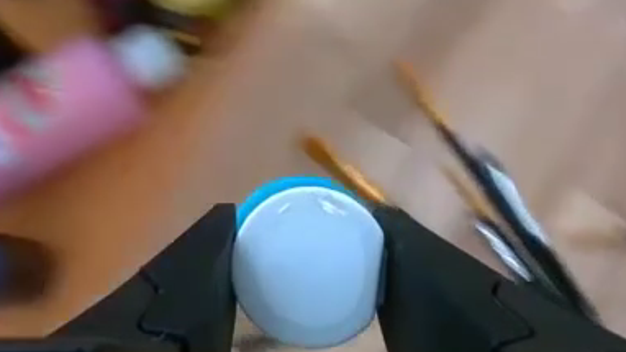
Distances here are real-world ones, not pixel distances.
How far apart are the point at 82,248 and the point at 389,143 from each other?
16.7 cm

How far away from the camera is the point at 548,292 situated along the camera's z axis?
0.28 m

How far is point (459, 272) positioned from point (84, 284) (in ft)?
0.74

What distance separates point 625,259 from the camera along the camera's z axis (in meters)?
0.29

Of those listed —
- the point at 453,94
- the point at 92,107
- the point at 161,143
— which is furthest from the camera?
the point at 453,94

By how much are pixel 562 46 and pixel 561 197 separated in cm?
8.6

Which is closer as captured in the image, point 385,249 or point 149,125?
point 385,249

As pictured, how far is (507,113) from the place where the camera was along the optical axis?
29.8cm

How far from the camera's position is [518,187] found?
0.956 feet

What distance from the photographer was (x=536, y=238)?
285mm

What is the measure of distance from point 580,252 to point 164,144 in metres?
0.22

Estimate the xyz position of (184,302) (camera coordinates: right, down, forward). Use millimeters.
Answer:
(-16, 16, 67)

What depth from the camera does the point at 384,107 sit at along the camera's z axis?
0.954 feet

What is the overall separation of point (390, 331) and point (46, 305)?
0.712 ft

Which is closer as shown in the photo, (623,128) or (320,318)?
(320,318)

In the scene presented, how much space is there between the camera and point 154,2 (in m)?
0.22

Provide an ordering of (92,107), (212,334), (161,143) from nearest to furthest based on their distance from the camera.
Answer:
(212,334), (92,107), (161,143)

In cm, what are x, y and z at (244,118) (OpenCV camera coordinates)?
(-3.7, -3.1, 28.1)

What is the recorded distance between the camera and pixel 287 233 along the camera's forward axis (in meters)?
0.09

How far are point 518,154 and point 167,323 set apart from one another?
0.27 metres

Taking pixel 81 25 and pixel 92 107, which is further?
pixel 81 25

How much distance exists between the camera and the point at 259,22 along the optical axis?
28.9 centimetres

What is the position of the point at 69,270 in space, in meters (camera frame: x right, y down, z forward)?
(-0.122, 0.048, 0.256)
